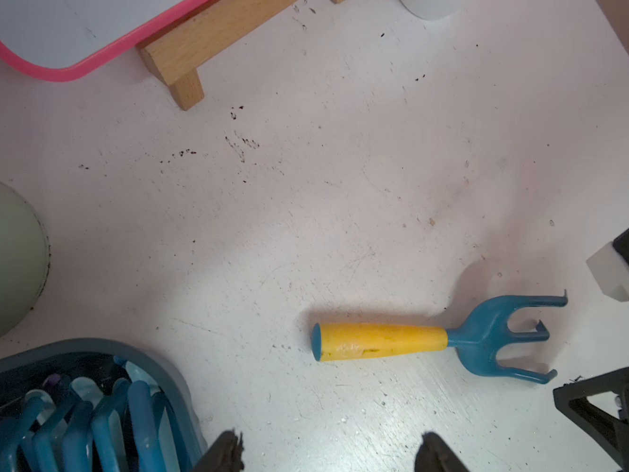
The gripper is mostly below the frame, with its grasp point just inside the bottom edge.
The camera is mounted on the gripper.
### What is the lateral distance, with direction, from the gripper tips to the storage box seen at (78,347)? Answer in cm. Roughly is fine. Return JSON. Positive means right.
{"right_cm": -11}

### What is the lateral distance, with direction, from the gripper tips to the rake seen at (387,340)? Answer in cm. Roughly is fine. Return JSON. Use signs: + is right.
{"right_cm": 4}

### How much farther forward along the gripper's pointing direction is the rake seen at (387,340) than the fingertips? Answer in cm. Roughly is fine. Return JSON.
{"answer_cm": 12}

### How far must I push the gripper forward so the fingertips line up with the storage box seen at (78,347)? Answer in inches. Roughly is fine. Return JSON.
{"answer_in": 2}

